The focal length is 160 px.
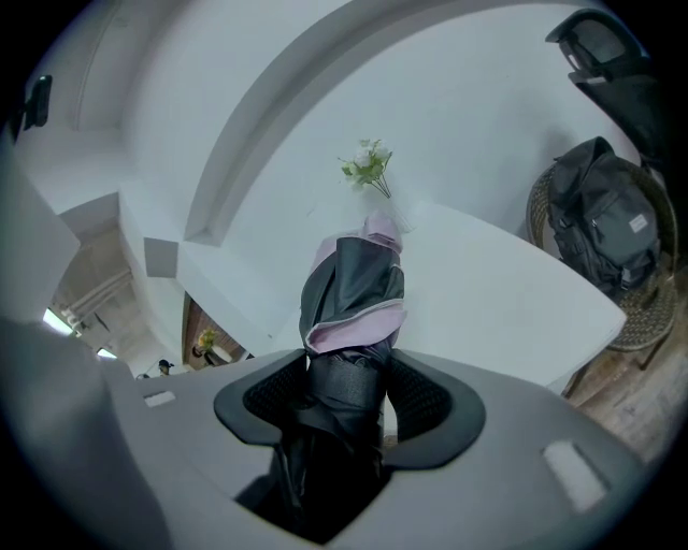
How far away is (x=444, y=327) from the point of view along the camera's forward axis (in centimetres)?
17.6

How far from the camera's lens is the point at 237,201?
662mm

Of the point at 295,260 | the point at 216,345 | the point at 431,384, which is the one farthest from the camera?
the point at 216,345

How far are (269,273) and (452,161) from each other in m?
0.963

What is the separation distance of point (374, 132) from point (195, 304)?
6.414 ft

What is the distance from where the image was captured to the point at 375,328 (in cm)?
9.6

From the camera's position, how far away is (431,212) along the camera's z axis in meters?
0.482

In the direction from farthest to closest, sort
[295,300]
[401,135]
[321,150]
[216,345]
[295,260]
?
[216,345] > [295,300] > [295,260] > [321,150] > [401,135]

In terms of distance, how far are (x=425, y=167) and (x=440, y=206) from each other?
153mm

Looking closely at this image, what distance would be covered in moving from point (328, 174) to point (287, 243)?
1.168 ft

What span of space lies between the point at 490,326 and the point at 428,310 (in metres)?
0.091

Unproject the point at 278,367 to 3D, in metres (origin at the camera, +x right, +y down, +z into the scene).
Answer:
(-0.036, 0.053, 0.078)

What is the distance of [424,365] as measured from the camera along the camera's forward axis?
0.252 ft

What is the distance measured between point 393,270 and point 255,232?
0.806 m

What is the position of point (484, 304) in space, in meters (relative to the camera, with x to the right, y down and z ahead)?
(0.163, 0.038, 0.154)

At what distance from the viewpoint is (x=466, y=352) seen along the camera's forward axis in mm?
132

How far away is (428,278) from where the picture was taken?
0.268 metres

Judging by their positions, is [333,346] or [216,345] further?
[216,345]

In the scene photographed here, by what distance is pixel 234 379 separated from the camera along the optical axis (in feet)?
0.201

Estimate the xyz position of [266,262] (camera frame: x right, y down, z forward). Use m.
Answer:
(-0.418, -0.050, 0.808)

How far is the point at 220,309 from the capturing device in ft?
2.673

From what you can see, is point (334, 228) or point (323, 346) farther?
point (334, 228)

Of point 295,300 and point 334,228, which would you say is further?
point 295,300
